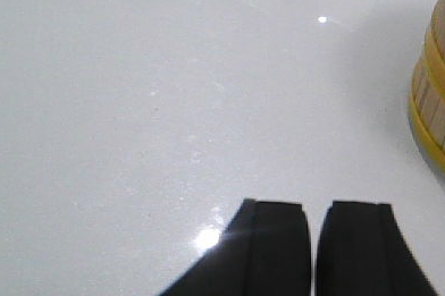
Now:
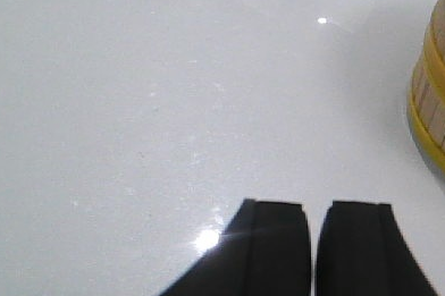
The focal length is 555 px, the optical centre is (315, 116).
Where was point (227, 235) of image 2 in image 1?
on the gripper
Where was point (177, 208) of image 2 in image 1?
[177, 207]
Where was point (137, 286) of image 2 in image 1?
[138, 286]
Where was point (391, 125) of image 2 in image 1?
[391, 124]
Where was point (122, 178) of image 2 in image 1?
[122, 178]
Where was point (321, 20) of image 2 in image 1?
[322, 19]
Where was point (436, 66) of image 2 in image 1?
[437, 65]
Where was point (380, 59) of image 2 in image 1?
[381, 58]
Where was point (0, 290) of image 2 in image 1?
[0, 290]
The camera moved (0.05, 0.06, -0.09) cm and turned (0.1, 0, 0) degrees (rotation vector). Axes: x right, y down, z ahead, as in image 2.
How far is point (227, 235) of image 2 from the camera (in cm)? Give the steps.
Match in image 1: it moves with the camera, so can't triangulate
Depth by eye ≈ 9.9 cm
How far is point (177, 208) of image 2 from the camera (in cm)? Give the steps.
Match in image 1: (177, 207)
Lens distortion: small
Corrected for the turn = (177, 207) rotated by (-0.1, 0, 0) degrees = (177, 208)
Disparity in x = 177 − 177 = 0 px, too small to triangulate
Depth by eye ≈ 37.3 cm
